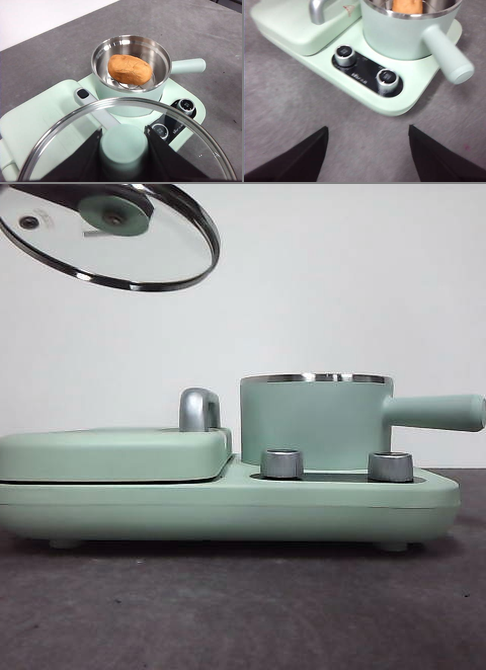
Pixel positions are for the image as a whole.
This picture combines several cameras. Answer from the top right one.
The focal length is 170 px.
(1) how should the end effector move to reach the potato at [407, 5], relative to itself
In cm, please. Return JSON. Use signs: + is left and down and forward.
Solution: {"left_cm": -7.1, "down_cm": -10.2, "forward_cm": 24.2}
